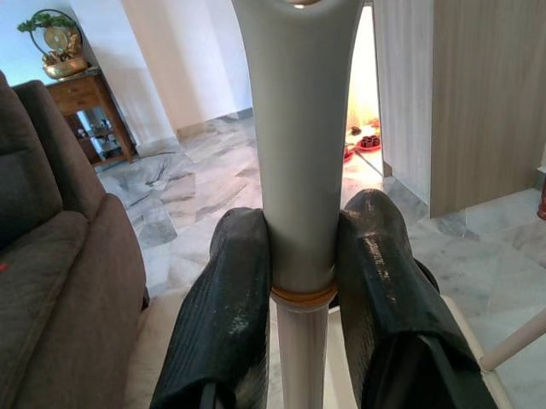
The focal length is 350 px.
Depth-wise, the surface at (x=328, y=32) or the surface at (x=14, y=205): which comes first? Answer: surface at (x=328, y=32)
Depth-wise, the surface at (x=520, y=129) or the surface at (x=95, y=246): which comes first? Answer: surface at (x=95, y=246)
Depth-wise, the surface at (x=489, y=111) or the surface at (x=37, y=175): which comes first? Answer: surface at (x=37, y=175)
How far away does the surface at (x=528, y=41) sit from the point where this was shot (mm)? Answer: 1019
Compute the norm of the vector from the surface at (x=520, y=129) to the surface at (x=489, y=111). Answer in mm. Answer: 162
